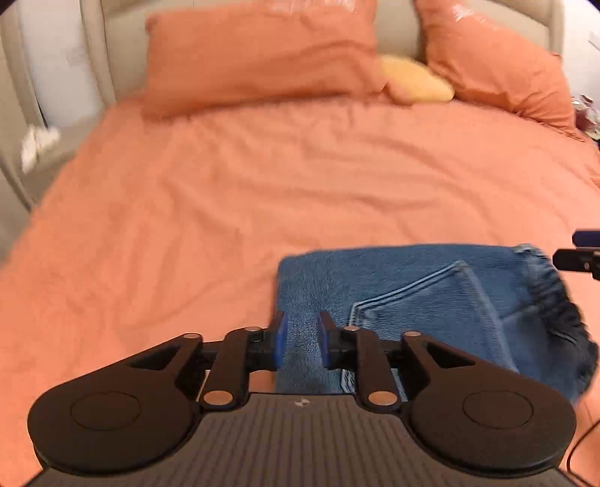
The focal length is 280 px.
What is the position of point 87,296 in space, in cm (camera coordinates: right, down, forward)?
(-27.7, 6.0, 28.1)

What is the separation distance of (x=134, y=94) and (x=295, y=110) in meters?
0.637

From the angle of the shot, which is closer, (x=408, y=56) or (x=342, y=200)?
(x=342, y=200)

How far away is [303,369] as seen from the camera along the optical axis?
0.604 feet

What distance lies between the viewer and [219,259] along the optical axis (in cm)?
31.6

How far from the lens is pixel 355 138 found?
48.3cm

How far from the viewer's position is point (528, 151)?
0.474m

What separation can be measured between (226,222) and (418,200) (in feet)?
0.880

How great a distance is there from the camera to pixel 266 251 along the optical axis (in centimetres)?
32.3

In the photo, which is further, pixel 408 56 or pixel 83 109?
pixel 83 109

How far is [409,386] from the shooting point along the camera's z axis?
3.03 inches

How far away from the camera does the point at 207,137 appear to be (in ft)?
1.686

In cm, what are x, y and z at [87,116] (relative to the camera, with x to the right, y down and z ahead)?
(-93.1, -58.3, 83.9)

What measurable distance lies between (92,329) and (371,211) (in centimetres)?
38.5

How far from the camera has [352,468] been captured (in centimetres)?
3.9

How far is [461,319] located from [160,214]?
395 millimetres

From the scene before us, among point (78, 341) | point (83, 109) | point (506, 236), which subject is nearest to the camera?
point (78, 341)

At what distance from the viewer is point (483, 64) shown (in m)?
0.555

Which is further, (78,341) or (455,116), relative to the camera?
(455,116)

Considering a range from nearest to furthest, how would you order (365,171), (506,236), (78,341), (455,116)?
(78,341) → (506,236) → (365,171) → (455,116)

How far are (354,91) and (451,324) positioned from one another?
1.918 feet

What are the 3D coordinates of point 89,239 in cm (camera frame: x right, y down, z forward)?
(-33.4, -1.8, 34.7)

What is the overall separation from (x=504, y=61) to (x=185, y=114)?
0.955 meters
